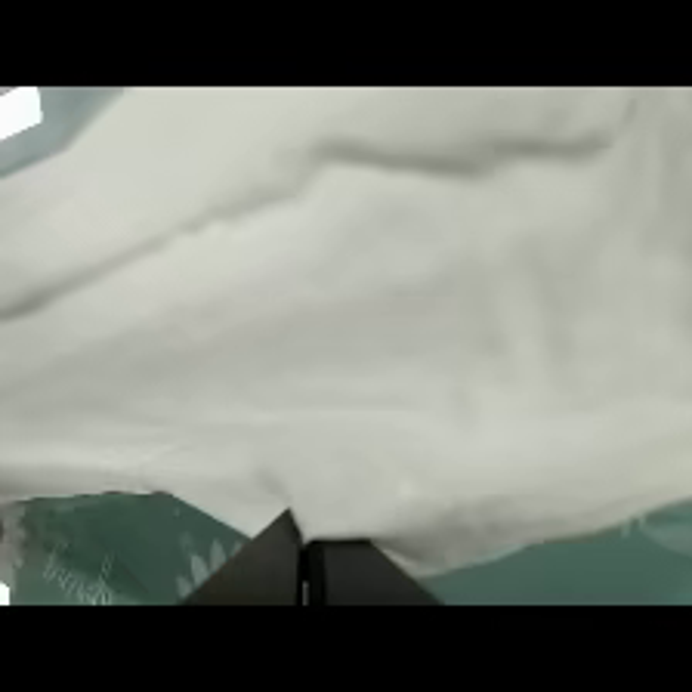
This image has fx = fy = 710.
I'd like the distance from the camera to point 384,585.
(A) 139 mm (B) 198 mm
(A) 139 mm
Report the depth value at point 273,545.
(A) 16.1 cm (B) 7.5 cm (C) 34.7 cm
(A) 16.1 cm
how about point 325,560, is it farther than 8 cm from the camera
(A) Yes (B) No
(A) Yes
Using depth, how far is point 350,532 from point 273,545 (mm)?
20 mm.
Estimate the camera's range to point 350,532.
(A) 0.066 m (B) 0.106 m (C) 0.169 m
(C) 0.169 m
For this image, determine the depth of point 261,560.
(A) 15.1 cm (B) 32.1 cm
(A) 15.1 cm
